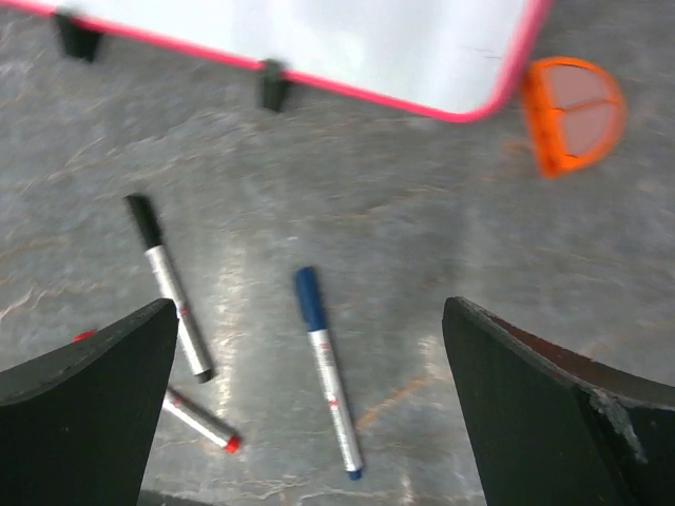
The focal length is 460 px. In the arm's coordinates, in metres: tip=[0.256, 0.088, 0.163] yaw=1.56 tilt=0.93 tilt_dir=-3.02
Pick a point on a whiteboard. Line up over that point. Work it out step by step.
Whiteboard: at (426, 57)
Going straight down, the gripper lands at: (353, 288)
Offset right in the picture: about 0.046 m
Offset up in the picture: about 0.128 m
Picture right, in the arm's axes = (cos(yaw), sin(yaw)) = (cos(1.56), sin(1.56)) = (0.011, 1.000)
Picture up, in the arm's axes = (-sin(yaw), cos(yaw)) = (-1.000, 0.011)
Move = offset right * picture right + offset up * picture up = 0.046 * (0.011, 1.000) + 0.128 * (-1.000, 0.011) = (-0.127, 0.047) m
Target = tip + move = (0.256, 0.088) + (-0.127, 0.047) = (0.129, 0.135) m
Distance to move = sqrt((-0.127)^2 + 0.047^2) = 0.135 m
Already lined up (within 0.02 m)? 0.135 >= 0.02, so no
